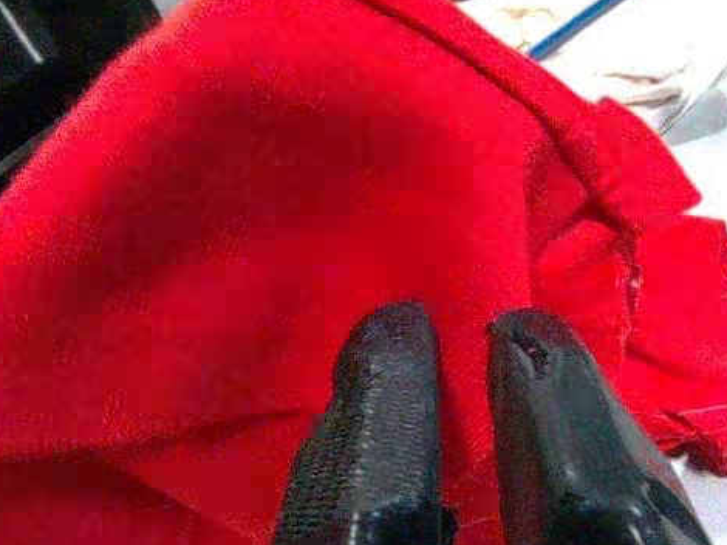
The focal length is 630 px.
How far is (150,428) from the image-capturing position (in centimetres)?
9.3

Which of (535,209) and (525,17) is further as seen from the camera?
(525,17)

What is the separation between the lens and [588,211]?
13.0 cm

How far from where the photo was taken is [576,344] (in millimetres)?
80

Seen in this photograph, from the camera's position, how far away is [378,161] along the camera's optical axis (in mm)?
97

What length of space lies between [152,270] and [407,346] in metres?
0.037

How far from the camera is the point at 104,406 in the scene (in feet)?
0.295

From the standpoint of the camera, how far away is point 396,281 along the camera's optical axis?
105 mm

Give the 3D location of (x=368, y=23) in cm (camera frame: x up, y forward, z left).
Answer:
(3.6, 9.2, -0.1)

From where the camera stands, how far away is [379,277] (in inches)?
4.11

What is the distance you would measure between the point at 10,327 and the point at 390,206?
56 mm

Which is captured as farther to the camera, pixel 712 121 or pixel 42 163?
pixel 712 121

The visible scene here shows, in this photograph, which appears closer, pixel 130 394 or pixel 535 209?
pixel 130 394

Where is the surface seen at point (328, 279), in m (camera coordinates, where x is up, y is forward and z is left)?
(-0.001, 0.103, 0.005)

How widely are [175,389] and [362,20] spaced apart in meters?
0.060

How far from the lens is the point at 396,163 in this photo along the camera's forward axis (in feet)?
0.322

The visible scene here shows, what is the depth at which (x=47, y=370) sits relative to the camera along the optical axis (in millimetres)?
86

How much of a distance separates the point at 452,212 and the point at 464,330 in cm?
1.9

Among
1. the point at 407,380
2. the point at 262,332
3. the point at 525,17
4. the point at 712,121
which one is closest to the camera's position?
the point at 407,380

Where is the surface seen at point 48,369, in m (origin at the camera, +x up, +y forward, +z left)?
(-0.013, 0.086, 0.042)

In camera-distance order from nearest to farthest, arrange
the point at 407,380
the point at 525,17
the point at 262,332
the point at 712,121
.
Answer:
the point at 407,380
the point at 262,332
the point at 712,121
the point at 525,17

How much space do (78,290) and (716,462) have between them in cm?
21.0
